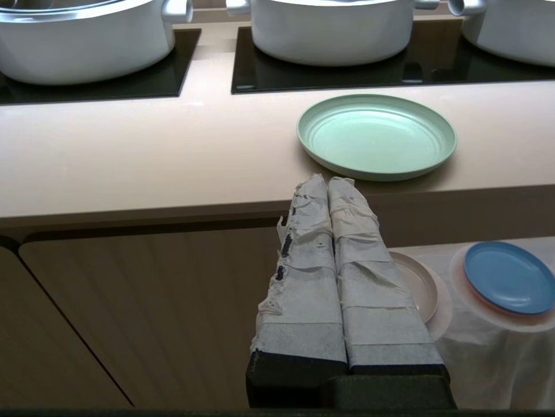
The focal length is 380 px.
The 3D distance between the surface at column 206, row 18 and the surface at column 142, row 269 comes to 69.5 centimeters.
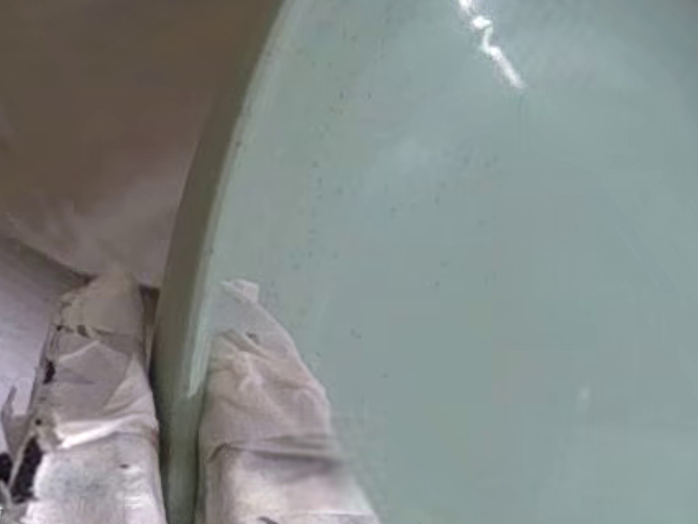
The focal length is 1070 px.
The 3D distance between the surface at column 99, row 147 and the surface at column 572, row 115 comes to 19.5 centimeters.
